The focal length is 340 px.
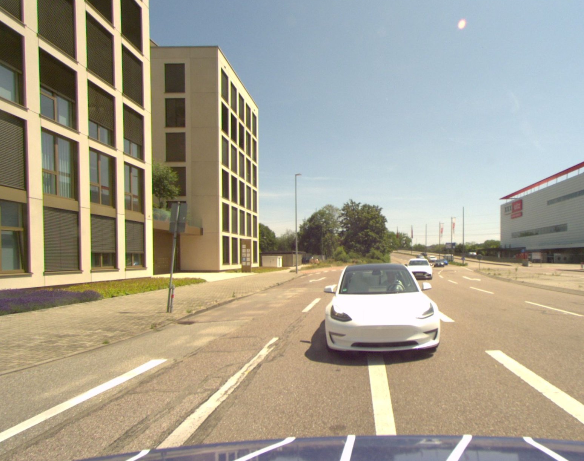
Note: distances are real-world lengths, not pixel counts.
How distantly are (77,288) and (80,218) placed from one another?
3762mm

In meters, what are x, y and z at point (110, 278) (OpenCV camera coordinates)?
(-9.90, 2.86, 21.44)

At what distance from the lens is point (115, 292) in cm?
1661

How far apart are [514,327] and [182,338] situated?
7710 millimetres

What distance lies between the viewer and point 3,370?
6.56m

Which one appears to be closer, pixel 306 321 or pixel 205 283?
pixel 306 321

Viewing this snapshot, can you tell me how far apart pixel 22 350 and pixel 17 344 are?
610 millimetres

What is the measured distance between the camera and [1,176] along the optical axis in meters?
16.2

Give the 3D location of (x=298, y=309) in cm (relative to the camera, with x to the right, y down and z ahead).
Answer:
(33, 272, 1163)

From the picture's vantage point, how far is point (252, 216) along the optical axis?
158 feet

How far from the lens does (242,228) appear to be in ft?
145

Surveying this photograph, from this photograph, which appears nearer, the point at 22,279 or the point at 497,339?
the point at 497,339

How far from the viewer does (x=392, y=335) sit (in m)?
4.73

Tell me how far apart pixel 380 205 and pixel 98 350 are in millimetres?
75279

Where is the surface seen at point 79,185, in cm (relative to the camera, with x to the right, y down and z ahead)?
(-1031, -209, 1981)

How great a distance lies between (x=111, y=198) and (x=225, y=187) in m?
18.4

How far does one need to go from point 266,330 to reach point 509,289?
12.9 meters

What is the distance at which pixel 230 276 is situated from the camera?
3113 cm

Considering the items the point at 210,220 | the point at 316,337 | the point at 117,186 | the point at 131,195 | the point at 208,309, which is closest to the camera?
the point at 316,337

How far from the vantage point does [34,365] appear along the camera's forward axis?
6.81 meters

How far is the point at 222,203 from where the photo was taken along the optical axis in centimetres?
3781

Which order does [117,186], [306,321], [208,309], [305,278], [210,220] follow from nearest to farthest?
[306,321] < [208,309] < [117,186] < [305,278] < [210,220]

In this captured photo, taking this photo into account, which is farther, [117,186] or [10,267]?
[117,186]
